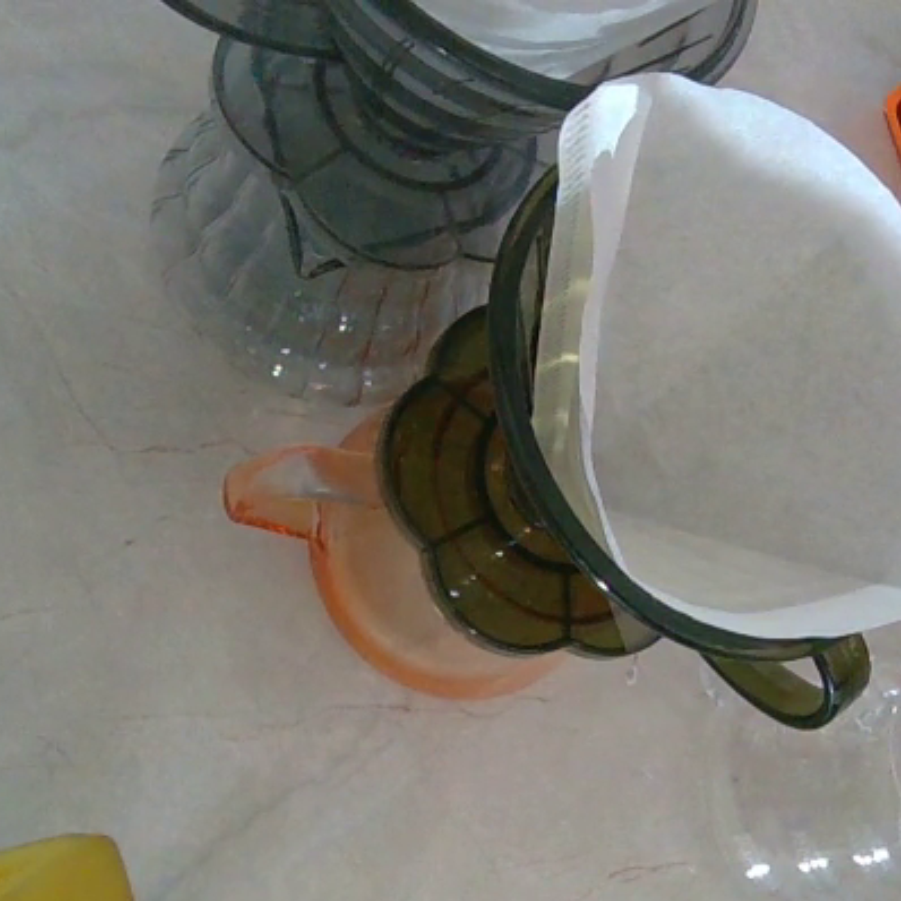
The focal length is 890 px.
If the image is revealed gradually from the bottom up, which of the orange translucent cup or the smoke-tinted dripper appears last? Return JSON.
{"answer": "the smoke-tinted dripper"}
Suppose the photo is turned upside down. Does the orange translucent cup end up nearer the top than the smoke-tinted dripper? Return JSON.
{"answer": "yes"}
